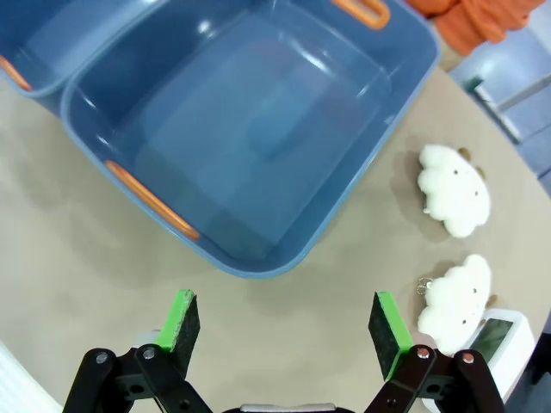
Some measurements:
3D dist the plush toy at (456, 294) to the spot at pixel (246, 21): 355 mm
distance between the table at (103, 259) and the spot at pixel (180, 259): 74 mm
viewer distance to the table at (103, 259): 253 mm
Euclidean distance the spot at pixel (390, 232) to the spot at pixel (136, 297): 248 mm
